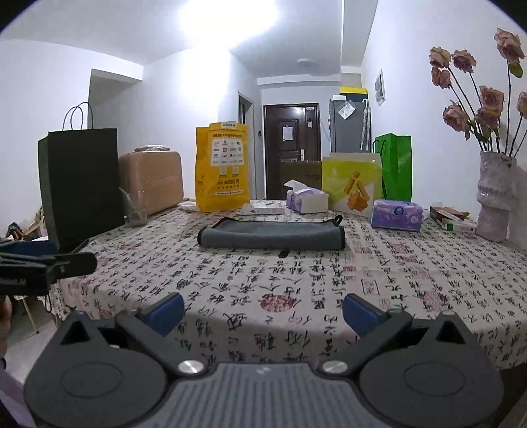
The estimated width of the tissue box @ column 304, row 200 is 0.085 meters.
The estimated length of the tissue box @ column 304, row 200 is 0.149 meters.
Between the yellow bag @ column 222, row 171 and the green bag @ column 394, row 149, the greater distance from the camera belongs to the yellow bag.
